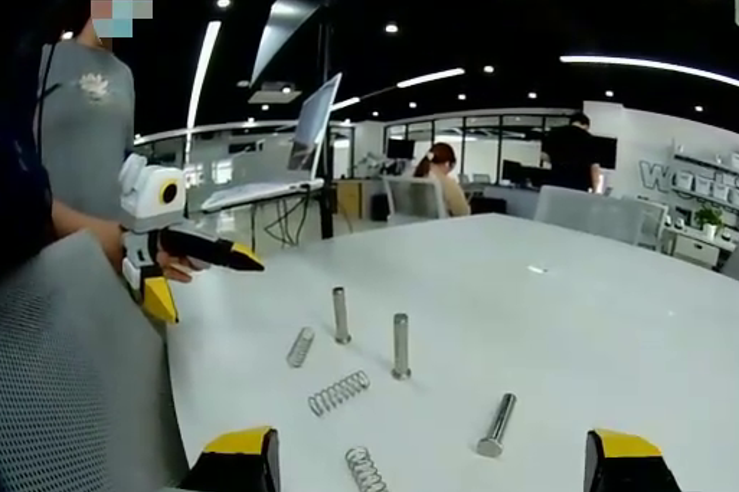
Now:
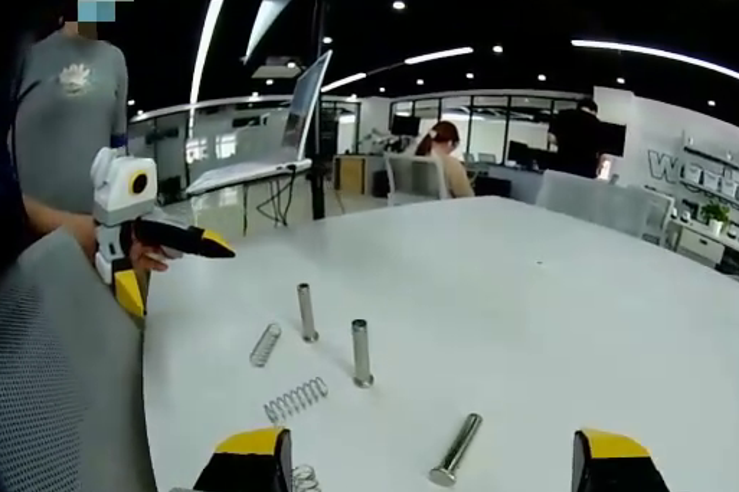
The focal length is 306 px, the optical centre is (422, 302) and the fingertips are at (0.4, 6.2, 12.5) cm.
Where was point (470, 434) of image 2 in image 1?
[507, 410]
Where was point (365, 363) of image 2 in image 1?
[404, 356]
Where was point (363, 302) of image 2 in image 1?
[389, 309]
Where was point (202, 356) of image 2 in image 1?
[232, 360]
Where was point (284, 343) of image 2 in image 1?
[318, 345]
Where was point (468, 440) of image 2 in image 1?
[507, 416]
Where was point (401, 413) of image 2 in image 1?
[440, 399]
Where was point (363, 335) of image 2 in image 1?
[404, 329]
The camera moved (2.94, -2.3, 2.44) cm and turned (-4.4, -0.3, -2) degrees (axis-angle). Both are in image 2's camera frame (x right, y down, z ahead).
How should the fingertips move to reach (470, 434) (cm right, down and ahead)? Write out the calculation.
In image 1: (507, 410)
Lens distortion: small
With the camera's turn undone = (507, 410) rotated by (4.4, 0.3, 2) degrees = (503, 387)
Disparity in y = 387 - 434 = -47 px
Pixels from centre = 387 - 302 = 85 px
Depth = (focal length * move down - pixels from centre * move ahead) / disparity = (306 * (-2.3) - 85 * 2.44) / (-47) = (-703.8 - 207.4) / (-47) = -911.2 / (-47) = 19.4 cm
Right of the camera: about 3.3 cm
Down from the camera: about 9.0 cm
Offset = (right, down, depth) - fingertips = (3.3, 9.0, 19.4) - (0.4, 6.2, 12.5) = (2.9, 2.8, 6.9) cm
Would closing now pinch that exact spot? no
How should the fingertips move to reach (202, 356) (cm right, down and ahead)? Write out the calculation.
In image 1: (232, 360)
Lens distortion: too large to triangulate
Estimated depth: about 24.6 cm
Right of the camera: about -22.1 cm
Down from the camera: about 5.4 cm
Offset = (right, down, depth) - fingertips = (-22.1, 5.4, 24.6) - (0.4, 6.2, 12.5) = (-22.5, -0.8, 12.1) cm
Would closing now pinch that exact spot? no
